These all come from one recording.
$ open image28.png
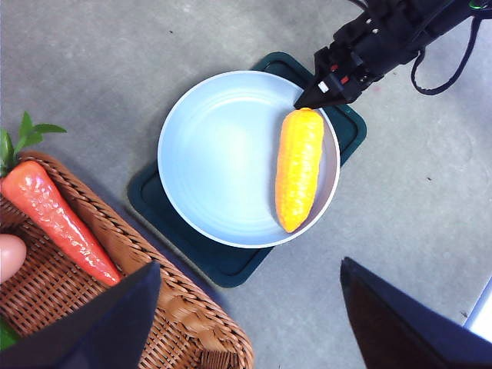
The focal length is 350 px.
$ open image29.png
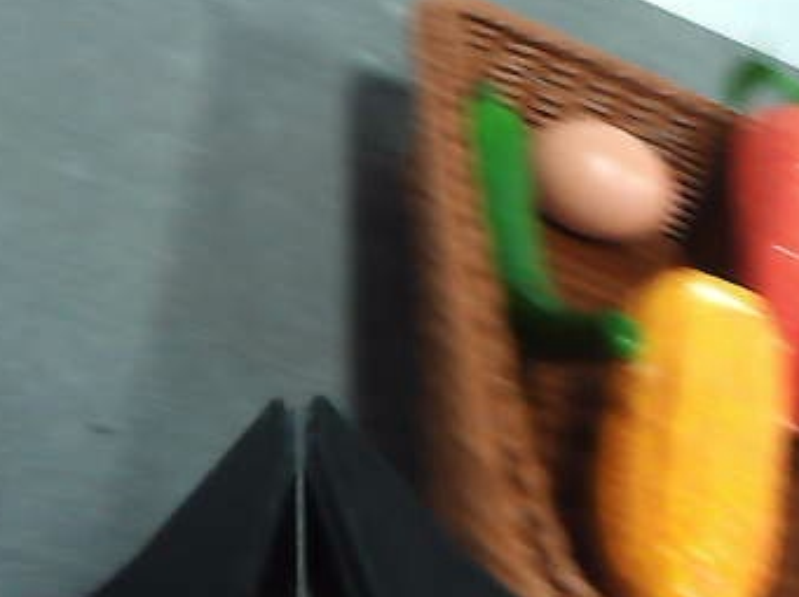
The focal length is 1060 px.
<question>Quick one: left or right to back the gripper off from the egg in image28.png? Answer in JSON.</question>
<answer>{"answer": "right"}</answer>
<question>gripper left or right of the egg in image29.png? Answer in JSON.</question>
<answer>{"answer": "left"}</answer>
